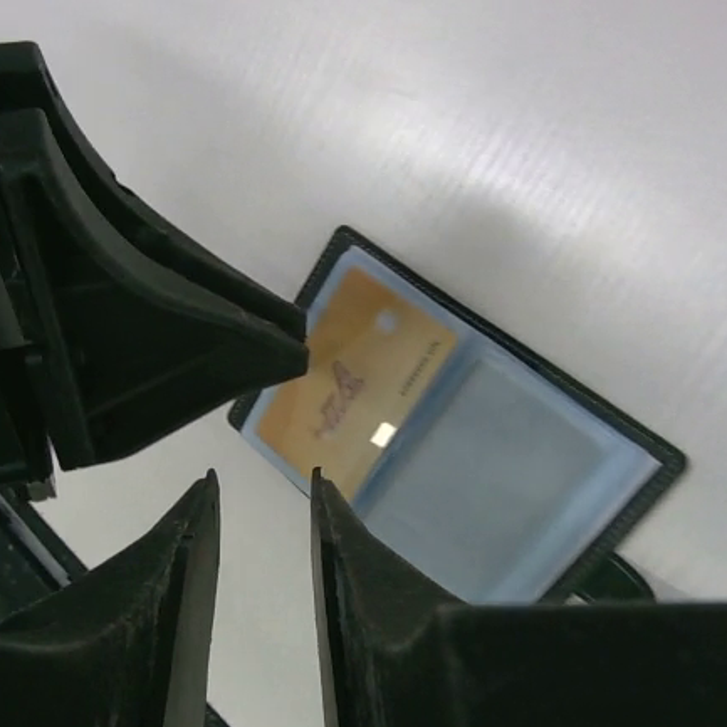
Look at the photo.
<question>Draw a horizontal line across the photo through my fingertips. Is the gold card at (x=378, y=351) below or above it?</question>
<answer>above</answer>
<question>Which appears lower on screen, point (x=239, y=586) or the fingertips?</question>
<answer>point (x=239, y=586)</answer>
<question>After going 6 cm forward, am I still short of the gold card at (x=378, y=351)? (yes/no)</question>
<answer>yes</answer>
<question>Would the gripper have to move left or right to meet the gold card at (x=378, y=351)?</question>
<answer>right</answer>
